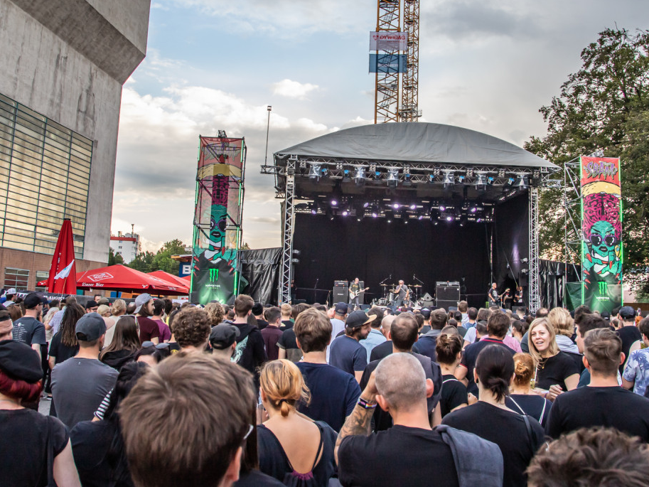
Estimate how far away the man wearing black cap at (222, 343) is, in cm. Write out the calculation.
Opposite edges: (227, 322), (218, 356)
Actual size ≈ 22.5 cm
Size in pixels = √((227 - 218)² + (356 - 322)²) = 35 px
Focal length ≈ 590 px
Depth = focal length × actual size / size in pixels = 590 × 22.5 / 35 = 379.3 cm
